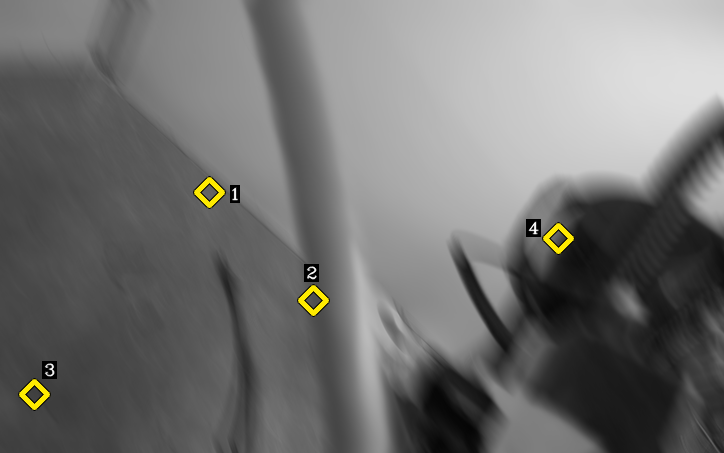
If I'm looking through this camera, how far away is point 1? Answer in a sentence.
I'd estimate 52.0 centimetres.
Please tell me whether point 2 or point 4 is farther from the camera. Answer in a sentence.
Point 4 is further.
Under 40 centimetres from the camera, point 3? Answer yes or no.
yes
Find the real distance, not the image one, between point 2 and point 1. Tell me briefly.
Roughly 52.5 centimetres in a straight line.
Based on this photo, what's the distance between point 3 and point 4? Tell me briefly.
Roughly 40.4 centimetres.
